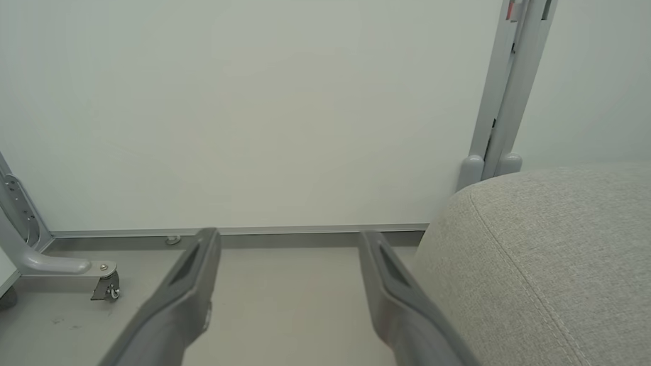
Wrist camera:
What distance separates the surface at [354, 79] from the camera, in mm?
620 millimetres
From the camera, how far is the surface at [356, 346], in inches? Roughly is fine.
24 inches
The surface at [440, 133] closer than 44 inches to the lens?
yes
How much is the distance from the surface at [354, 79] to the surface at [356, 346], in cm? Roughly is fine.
46 centimetres
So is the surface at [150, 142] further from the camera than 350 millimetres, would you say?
yes
